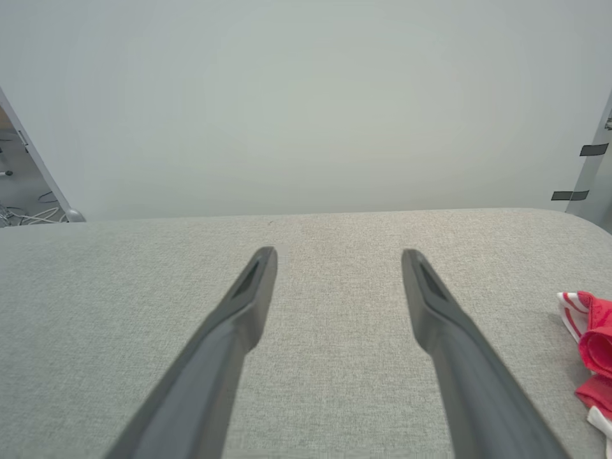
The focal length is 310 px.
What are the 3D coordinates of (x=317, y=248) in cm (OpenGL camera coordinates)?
(1.4, -2.4, -38.4)

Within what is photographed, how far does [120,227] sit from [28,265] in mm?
120

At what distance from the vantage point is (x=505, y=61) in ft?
1.516

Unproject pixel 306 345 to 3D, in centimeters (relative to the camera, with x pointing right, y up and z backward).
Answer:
(0.1, -9.8, -26.7)

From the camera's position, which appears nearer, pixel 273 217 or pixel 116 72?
pixel 273 217

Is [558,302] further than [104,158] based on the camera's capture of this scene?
No

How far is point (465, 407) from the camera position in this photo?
6.0cm

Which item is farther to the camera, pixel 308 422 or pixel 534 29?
pixel 534 29

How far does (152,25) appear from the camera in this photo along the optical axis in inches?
21.36

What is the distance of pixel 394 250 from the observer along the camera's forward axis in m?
0.364

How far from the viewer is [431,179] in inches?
23.74

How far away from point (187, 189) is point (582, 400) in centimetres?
74.3

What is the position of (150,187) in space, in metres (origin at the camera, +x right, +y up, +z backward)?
(-0.362, 0.099, -0.759)

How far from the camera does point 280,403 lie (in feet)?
0.755

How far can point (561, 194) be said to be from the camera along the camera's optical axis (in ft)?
1.874

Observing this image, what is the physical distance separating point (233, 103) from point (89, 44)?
0.281 meters

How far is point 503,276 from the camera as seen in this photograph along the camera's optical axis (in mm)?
311

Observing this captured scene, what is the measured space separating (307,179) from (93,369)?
48.3 cm

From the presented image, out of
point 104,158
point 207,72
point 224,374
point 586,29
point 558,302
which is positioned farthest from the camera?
point 104,158

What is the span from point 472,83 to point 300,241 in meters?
0.388

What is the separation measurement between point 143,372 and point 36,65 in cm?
70.3

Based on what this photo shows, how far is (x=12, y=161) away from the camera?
7.591ft

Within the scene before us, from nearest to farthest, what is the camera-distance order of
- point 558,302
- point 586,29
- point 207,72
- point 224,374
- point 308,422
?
point 224,374 → point 308,422 → point 558,302 → point 586,29 → point 207,72
